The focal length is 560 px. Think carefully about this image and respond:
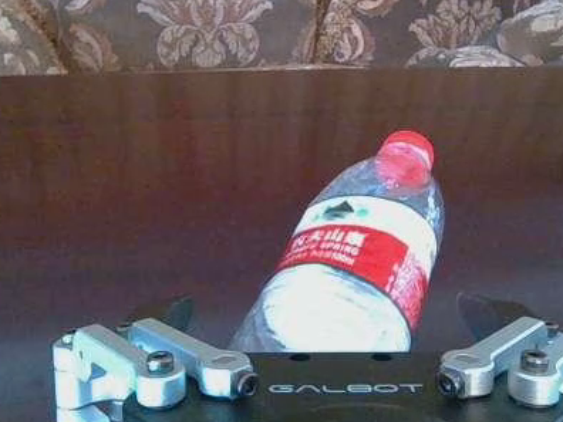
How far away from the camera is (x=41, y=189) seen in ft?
1.133

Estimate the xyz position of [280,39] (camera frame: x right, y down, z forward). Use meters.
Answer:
(-0.002, -0.434, 1.387)

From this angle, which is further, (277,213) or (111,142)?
(111,142)

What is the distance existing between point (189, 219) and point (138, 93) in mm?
159

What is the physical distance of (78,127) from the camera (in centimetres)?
40.0

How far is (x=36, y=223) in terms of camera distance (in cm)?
32.2

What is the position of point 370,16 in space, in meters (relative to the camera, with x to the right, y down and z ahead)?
(0.224, -0.492, 1.377)

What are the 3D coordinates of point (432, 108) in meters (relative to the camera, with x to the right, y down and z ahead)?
(0.123, -0.084, 0.449)

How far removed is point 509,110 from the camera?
454 mm

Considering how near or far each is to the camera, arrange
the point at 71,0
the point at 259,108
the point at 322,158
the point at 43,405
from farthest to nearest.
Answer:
1. the point at 71,0
2. the point at 259,108
3. the point at 322,158
4. the point at 43,405

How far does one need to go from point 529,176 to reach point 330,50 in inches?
44.00

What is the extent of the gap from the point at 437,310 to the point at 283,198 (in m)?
0.118

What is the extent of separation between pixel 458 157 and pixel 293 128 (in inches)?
4.78

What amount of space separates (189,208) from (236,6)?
3.654 feet

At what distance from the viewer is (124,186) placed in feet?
1.153

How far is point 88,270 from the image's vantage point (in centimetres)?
29.7

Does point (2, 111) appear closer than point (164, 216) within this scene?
No

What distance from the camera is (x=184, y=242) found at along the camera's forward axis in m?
0.318

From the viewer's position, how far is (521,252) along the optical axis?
0.325 metres

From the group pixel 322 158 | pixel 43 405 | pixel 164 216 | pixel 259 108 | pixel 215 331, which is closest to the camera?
pixel 43 405

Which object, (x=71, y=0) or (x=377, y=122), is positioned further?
(x=71, y=0)

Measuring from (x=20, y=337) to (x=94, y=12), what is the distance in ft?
3.720

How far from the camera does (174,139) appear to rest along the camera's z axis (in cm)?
39.4
